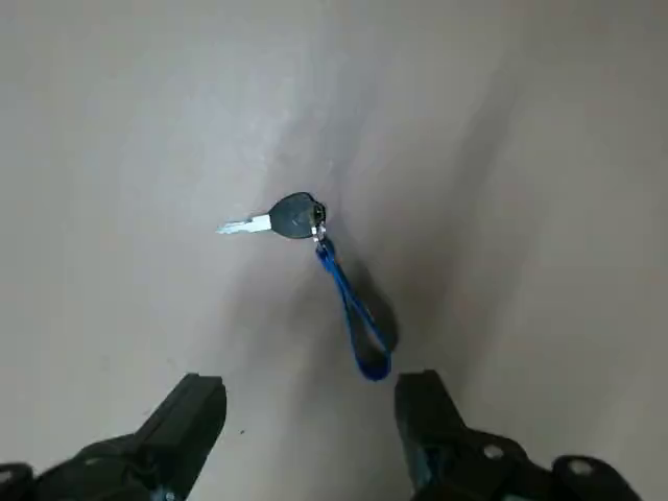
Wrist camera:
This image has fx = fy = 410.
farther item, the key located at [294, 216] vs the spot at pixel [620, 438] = the spot at pixel [620, 438]
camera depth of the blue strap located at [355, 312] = 26.3 centimeters
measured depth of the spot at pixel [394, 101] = 24.2 centimeters
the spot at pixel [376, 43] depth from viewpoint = 23.6 centimeters
